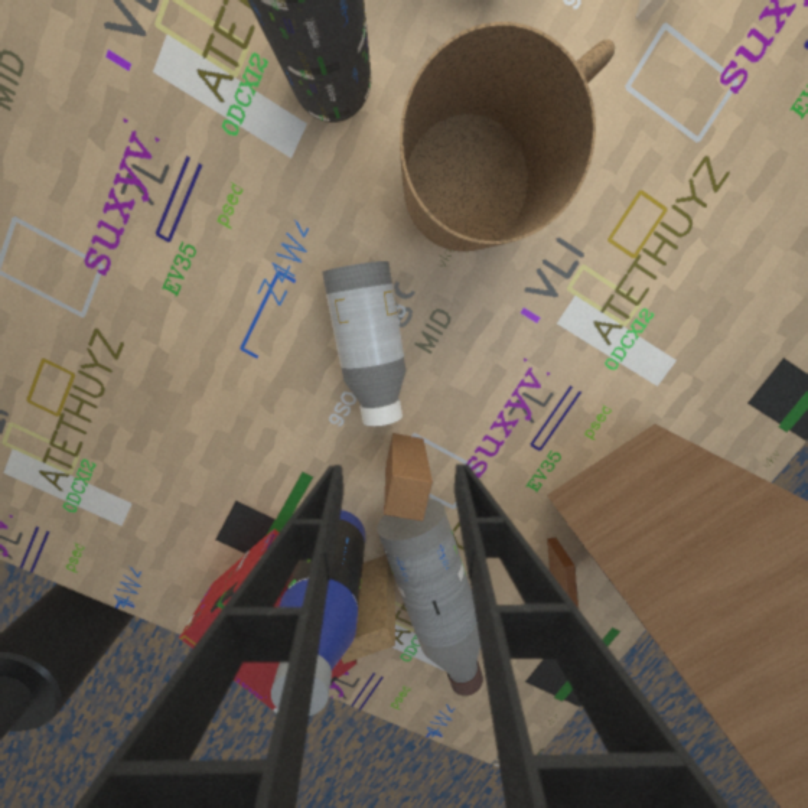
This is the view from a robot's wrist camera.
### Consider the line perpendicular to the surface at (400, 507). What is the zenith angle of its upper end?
0°

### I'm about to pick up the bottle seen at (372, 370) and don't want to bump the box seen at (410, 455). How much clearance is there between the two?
0.019 m

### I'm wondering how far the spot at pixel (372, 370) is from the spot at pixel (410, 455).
0.068 m

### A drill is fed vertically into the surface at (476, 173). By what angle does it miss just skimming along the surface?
90°

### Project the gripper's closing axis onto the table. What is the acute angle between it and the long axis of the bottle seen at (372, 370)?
81°

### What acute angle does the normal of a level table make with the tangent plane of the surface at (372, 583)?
0°

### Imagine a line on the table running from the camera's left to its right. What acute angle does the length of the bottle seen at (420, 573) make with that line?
73°

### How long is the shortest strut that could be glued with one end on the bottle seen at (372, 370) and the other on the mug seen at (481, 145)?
0.030 m

